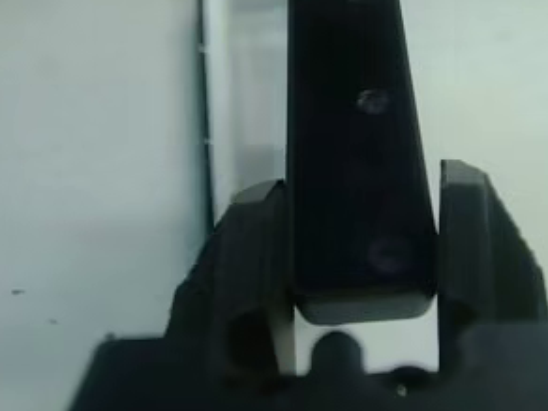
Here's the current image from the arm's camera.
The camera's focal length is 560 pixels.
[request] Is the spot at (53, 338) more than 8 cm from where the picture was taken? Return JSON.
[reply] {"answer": true}
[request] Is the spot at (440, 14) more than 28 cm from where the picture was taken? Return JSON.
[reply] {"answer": false}
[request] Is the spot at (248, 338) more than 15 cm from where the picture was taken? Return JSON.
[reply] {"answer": false}
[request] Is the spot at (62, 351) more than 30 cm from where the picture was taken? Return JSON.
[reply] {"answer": false}
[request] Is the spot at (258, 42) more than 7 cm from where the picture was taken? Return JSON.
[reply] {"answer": true}
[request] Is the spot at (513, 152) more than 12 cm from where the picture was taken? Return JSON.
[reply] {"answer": true}
